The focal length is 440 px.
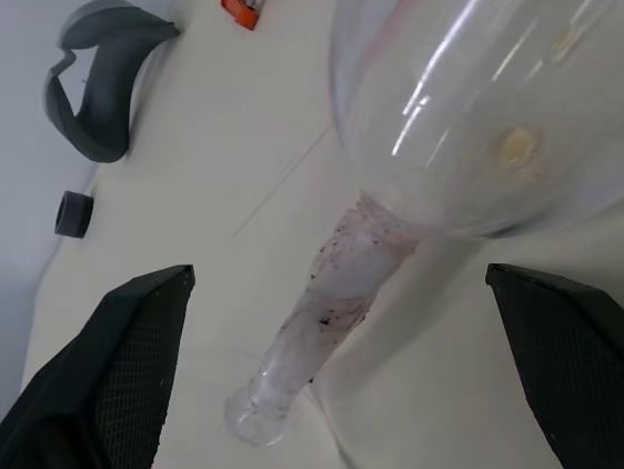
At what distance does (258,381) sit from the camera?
15.1 cm

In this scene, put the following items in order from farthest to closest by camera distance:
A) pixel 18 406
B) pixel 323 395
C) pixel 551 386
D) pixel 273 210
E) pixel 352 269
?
pixel 273 210 → pixel 323 395 → pixel 352 269 → pixel 551 386 → pixel 18 406

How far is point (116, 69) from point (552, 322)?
1.701ft

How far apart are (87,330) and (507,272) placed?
0.08 metres

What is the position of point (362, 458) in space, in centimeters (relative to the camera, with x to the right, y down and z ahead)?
(1.6, 7.2, 14.1)

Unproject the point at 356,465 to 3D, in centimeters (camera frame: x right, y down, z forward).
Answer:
(1.5, 7.5, 14.3)

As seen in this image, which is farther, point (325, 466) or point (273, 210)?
point (273, 210)

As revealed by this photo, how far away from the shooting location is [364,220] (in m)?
0.11

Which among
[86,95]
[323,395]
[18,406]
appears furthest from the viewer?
[86,95]

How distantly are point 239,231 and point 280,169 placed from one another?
0.145 ft

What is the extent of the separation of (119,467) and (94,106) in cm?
50.3

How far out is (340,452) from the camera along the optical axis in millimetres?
149

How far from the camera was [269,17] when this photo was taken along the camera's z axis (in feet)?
0.98

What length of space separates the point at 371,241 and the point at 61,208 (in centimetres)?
63.1

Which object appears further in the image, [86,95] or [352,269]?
[86,95]

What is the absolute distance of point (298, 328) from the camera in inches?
5.12

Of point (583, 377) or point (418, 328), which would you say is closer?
point (583, 377)

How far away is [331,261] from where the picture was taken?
119mm

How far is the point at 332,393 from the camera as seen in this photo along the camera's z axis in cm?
15.7

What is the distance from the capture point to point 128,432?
6.4cm

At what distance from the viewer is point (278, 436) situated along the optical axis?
0.556ft

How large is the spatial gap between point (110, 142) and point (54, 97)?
7.5cm

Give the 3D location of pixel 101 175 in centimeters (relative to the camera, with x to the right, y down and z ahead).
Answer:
(-31.9, -9.0, 64.9)
